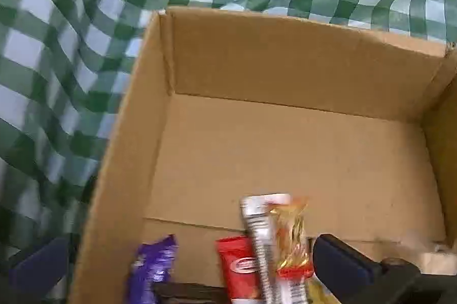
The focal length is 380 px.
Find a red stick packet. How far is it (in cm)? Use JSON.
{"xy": [238, 263], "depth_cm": 26.5}
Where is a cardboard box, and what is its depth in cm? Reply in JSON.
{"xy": [385, 128], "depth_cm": 34.0}
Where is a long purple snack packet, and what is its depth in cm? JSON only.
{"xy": [151, 267], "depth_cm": 24.8}
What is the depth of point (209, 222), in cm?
29.2
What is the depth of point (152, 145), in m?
0.308
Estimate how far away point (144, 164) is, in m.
0.283
